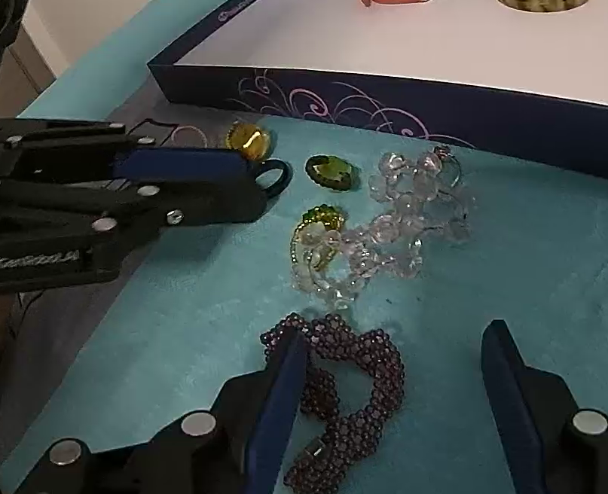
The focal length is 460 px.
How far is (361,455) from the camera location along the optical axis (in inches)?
4.60

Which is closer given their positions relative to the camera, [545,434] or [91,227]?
[545,434]

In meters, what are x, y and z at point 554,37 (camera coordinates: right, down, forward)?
(0.124, -0.108, 0.192)

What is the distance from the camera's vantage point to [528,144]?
14.7cm

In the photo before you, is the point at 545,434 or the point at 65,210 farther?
the point at 65,210

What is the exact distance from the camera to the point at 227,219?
0.183 meters

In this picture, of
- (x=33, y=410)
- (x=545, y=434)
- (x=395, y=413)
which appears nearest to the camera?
(x=545, y=434)

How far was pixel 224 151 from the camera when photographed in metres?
0.202

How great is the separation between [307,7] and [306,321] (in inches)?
10.34

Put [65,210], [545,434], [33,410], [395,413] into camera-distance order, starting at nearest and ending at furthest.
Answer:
[545,434] < [395,413] < [65,210] < [33,410]

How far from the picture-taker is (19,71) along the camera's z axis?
3.900 feet

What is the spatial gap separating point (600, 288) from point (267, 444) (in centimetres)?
10.2

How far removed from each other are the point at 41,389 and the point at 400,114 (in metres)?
0.201

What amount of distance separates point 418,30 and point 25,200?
21.7 centimetres

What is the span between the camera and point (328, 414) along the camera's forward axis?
12.8cm

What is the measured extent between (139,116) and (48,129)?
12.1cm

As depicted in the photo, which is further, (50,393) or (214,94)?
(214,94)

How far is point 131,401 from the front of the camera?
160mm

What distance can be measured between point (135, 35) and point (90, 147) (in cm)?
35.6

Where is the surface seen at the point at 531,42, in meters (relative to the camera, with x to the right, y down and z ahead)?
(0.111, -0.104, 0.195)

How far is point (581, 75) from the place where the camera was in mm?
169

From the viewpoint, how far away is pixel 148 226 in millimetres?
154

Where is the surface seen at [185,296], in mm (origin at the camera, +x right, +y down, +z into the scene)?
(-48, 20, 182)
